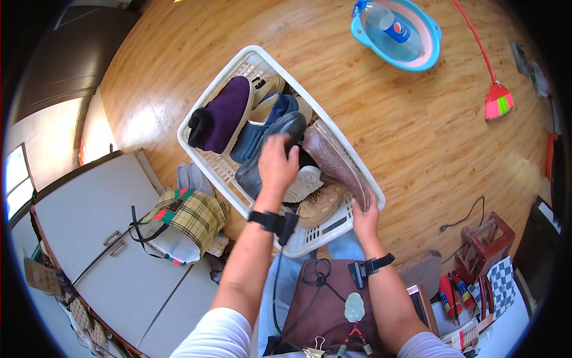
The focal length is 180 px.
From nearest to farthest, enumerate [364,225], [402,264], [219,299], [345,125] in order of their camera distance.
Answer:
[219,299], [364,225], [345,125], [402,264]

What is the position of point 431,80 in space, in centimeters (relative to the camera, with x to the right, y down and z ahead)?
(61.5, -42.6, 50.0)

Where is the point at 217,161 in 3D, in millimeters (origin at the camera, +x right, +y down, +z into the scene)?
(-227, -62, 566)

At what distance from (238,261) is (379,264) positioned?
0.932 feet

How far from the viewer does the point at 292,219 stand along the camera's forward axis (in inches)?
14.16

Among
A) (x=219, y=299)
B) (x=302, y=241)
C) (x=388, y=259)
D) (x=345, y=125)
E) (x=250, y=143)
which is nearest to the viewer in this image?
(x=219, y=299)

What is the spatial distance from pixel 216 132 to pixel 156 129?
66.3cm

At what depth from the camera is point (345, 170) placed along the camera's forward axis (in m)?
0.385

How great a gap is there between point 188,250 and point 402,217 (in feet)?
3.594

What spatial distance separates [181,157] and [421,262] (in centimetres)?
140.8

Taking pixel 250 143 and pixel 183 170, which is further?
pixel 183 170

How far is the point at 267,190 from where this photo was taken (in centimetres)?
34.8

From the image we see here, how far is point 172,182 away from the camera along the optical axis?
35.80 inches

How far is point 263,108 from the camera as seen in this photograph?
1.648 ft

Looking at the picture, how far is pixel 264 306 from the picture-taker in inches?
17.23

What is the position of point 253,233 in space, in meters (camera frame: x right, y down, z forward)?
(-0.059, 0.094, 0.312)

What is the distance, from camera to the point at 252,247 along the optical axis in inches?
11.80

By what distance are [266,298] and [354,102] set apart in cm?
75.1

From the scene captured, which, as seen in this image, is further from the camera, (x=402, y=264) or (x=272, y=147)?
(x=402, y=264)

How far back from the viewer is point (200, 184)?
0.842m

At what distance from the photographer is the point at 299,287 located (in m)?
0.467

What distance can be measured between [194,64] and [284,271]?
961mm

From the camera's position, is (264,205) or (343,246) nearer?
(264,205)
